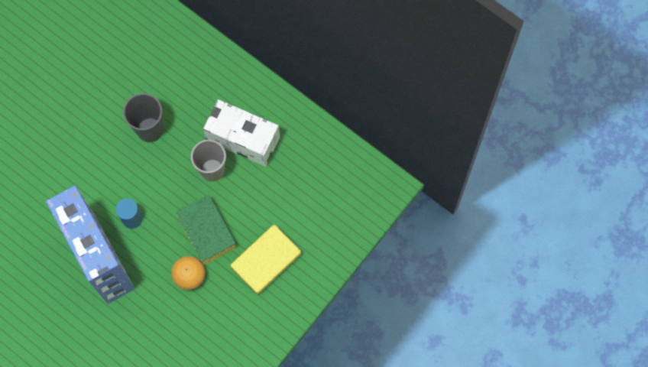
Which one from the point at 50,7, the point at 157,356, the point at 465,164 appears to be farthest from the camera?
the point at 465,164

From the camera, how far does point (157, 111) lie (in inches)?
102.50

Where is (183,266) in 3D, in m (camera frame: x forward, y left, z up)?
(2.520, 0.263, -0.154)

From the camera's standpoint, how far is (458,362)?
131.04 inches

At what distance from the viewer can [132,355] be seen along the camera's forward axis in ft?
8.303

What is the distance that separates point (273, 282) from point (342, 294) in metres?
0.825

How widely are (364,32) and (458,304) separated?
892mm

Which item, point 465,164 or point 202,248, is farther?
point 465,164

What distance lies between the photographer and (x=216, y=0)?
3291mm

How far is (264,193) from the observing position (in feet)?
8.583

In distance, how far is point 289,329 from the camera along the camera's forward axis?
254.3cm

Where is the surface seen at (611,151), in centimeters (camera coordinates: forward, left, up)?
(347.5, -73.9, 8.1)

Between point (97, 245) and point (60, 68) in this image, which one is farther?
point (60, 68)

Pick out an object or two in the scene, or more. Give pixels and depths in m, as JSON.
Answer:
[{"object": "sponge", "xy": [266, 259], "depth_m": 2.550}]

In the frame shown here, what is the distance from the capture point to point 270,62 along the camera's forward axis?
3.419m

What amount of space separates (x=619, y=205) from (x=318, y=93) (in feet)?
2.682

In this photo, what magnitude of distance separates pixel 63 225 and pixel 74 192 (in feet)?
0.204

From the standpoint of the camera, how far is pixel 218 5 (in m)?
3.315
